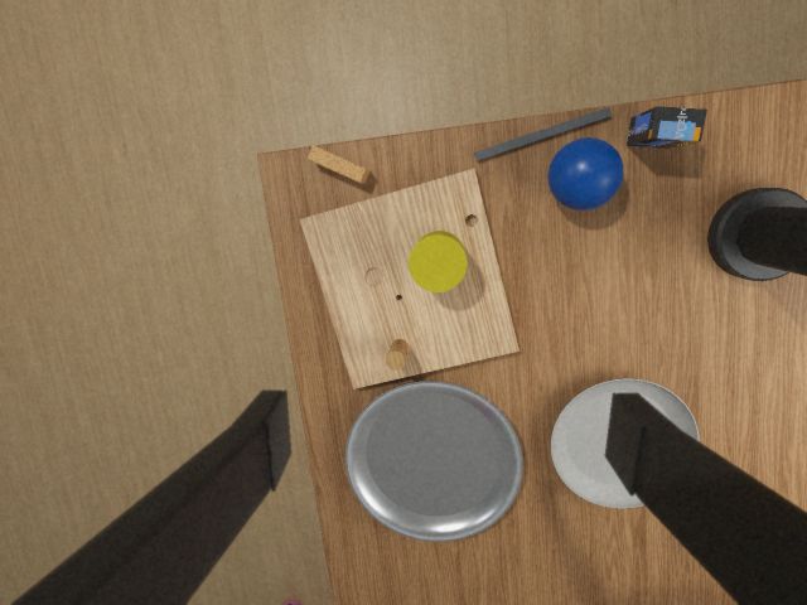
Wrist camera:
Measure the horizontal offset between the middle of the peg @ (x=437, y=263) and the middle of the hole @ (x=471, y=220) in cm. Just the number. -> 5.0
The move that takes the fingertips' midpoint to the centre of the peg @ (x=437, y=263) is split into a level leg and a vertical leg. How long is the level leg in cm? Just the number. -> 1.7
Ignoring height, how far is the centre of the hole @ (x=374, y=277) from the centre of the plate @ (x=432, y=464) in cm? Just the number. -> 22.4
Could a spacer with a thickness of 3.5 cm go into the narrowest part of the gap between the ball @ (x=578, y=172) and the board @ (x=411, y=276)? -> Yes
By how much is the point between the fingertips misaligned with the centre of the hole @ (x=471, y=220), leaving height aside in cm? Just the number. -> 5.1
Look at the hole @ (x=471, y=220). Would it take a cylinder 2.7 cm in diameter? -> No
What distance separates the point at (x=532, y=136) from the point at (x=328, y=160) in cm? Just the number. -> 20.5
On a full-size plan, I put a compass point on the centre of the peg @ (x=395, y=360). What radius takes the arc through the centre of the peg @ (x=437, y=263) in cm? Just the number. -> 10.9
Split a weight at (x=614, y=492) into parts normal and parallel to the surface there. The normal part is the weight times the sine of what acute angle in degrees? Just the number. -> 61
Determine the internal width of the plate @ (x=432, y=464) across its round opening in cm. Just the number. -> 19.8
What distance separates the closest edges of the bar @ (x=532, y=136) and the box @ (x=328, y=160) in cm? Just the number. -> 10.9
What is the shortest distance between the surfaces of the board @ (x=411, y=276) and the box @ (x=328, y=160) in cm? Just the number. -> 1.7
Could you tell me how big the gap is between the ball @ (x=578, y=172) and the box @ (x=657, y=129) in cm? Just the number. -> 2.1
